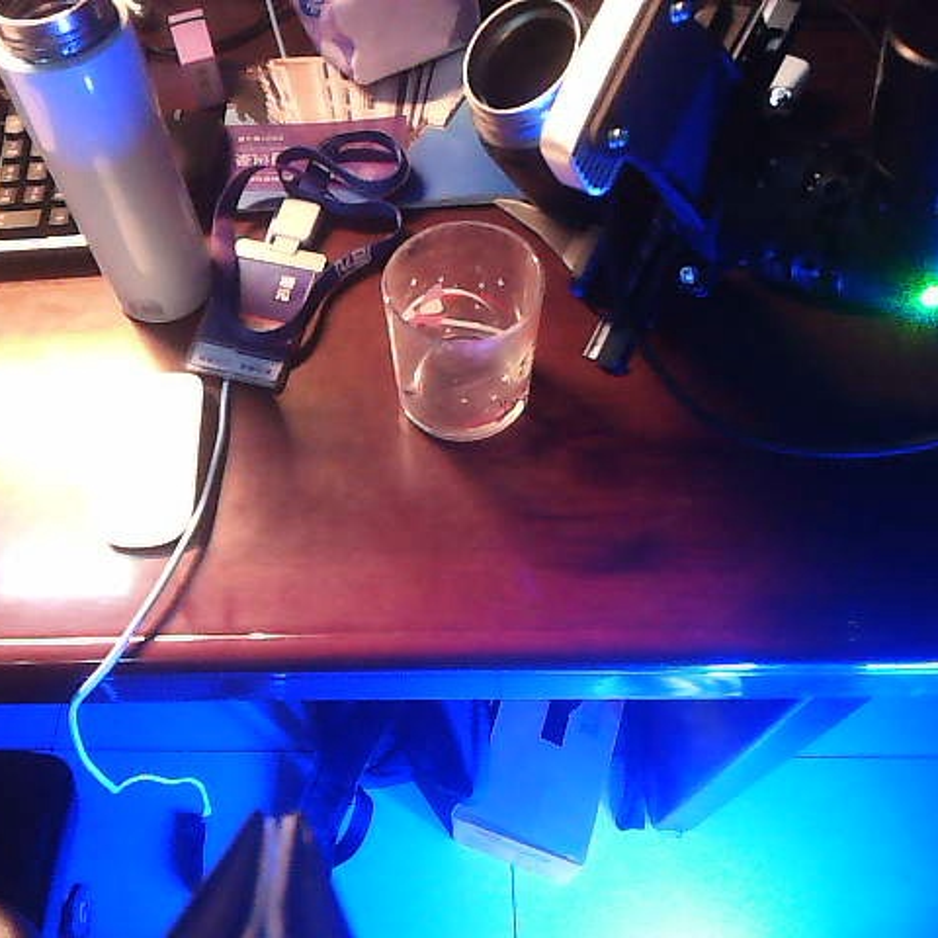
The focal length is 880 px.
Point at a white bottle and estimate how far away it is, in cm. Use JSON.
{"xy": [67, 57], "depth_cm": 41.0}
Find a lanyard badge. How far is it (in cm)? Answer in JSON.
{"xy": [272, 284], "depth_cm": 55.5}
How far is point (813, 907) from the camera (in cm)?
118.8
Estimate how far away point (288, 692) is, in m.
0.47
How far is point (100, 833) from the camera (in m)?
1.29
